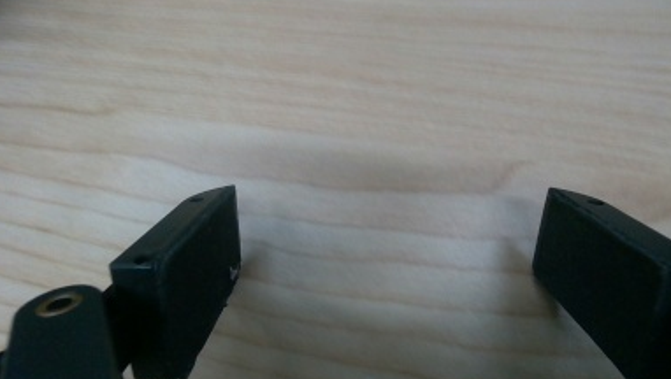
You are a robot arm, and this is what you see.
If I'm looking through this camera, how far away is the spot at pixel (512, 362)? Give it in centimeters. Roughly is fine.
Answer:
9 centimeters
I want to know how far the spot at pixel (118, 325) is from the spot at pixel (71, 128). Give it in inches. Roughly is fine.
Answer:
4 inches
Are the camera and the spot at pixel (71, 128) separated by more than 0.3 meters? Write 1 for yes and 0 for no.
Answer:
0
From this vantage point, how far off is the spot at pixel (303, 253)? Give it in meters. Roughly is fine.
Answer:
0.11 meters
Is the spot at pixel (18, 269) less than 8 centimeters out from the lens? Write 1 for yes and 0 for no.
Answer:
0
